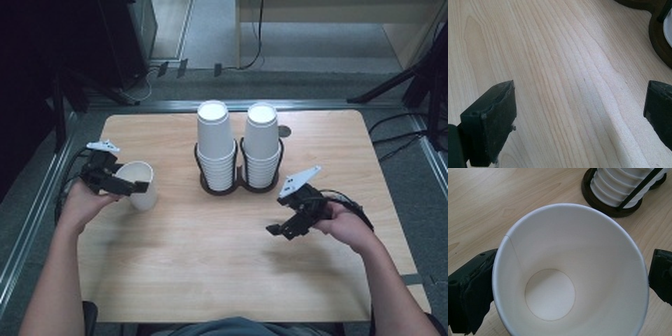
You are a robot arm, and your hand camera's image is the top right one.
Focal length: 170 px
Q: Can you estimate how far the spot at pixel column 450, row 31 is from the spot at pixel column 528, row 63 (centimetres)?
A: 11.3
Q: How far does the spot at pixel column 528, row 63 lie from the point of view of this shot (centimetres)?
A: 18.1
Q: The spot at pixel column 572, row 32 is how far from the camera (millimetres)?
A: 188
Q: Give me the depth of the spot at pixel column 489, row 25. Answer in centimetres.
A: 20.5
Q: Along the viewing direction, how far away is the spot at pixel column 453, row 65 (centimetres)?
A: 19.1
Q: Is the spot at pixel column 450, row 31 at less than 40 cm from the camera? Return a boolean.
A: true
